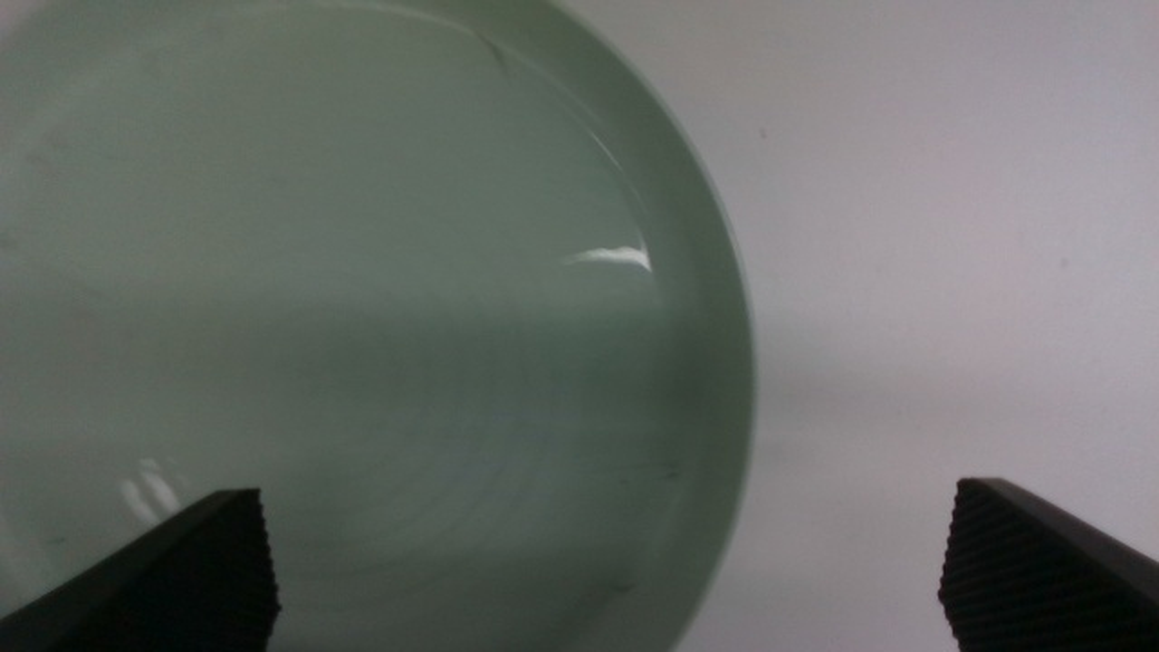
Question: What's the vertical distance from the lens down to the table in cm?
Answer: 18.4

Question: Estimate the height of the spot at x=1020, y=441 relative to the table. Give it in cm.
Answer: 0.0

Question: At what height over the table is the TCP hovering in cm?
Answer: 6.6

